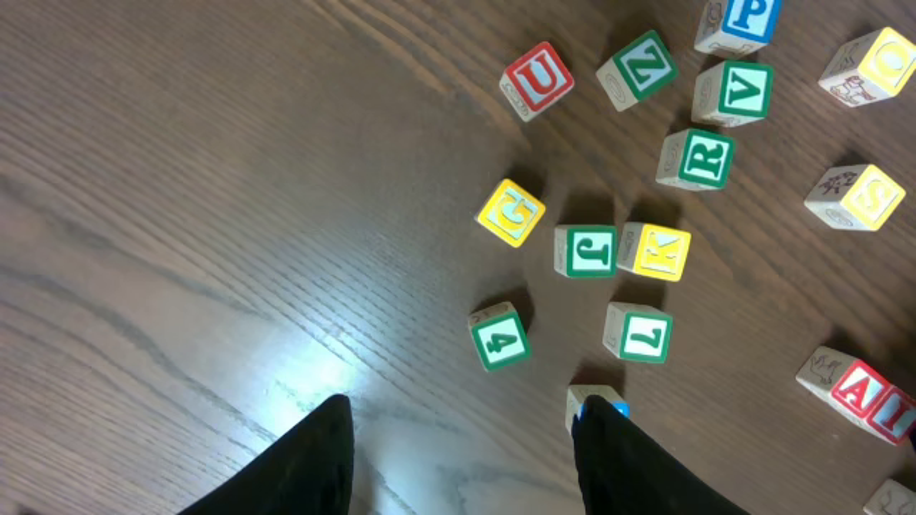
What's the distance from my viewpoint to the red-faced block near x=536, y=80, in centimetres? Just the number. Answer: 26.0
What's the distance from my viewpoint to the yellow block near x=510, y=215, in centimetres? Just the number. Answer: 26.8
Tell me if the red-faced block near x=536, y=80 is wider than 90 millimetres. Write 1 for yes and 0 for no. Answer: 0
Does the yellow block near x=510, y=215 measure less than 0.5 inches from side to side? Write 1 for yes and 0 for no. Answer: 0
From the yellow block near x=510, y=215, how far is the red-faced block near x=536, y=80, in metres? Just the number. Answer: 0.076
